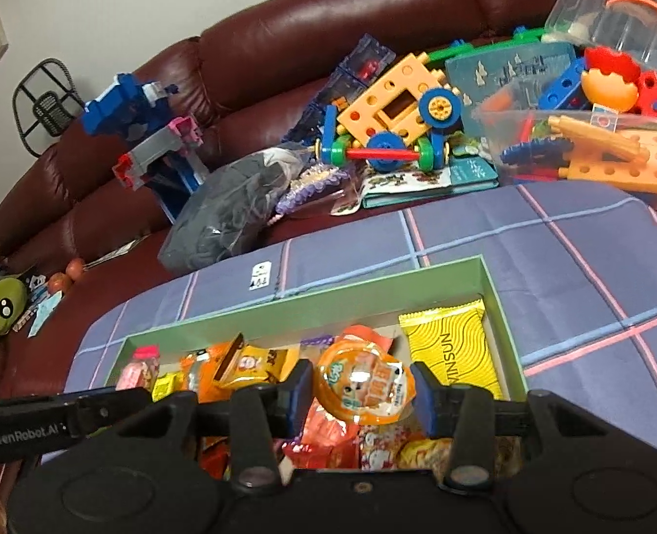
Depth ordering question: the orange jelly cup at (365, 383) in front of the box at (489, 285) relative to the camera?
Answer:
Yes
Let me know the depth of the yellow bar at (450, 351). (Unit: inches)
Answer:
About 9.6 in
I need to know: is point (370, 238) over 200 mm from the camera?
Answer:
Yes
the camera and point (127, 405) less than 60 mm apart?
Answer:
No
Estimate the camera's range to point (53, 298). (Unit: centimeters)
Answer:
About 95.5 cm
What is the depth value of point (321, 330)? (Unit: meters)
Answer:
About 0.324 m
